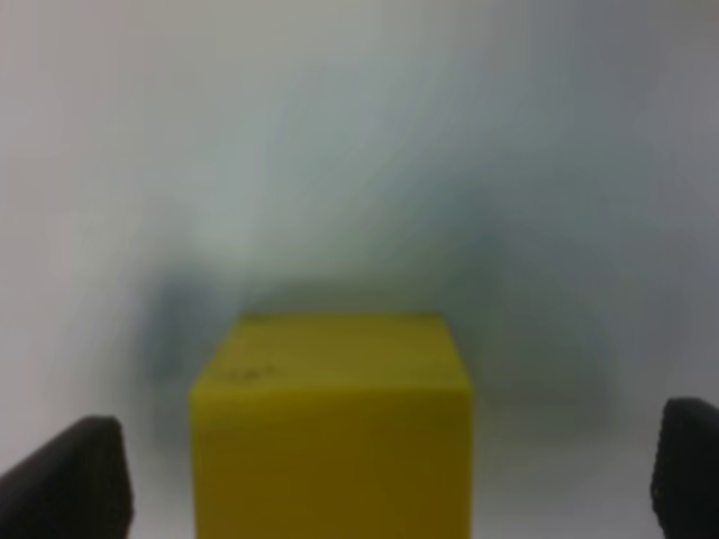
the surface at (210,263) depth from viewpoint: 11.8 cm.
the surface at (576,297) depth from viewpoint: 12.1 cm.
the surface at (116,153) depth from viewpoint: 11.3 cm.
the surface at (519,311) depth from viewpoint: 12.2 cm.
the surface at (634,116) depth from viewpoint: 11.5 cm.
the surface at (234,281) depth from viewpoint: 11.9 cm.
